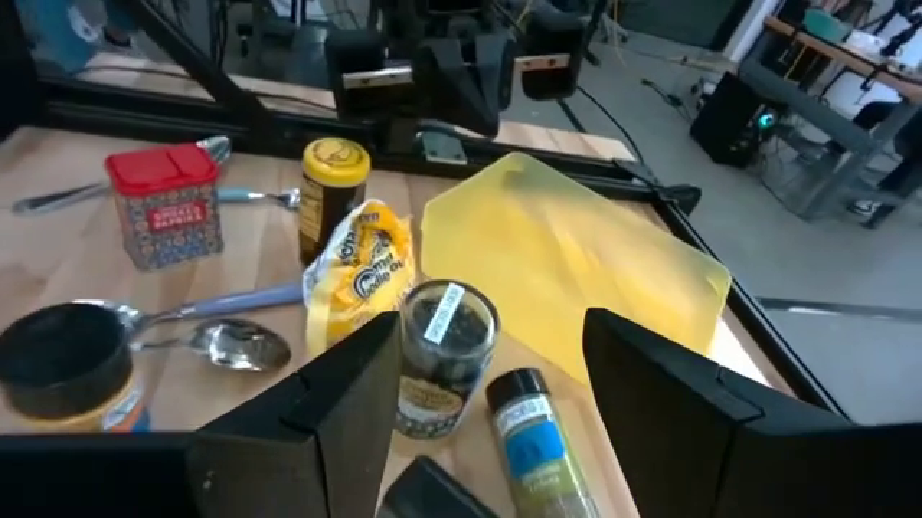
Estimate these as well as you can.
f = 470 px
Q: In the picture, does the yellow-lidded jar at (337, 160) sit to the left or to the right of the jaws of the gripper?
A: left
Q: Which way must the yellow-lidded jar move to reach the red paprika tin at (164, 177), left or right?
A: left
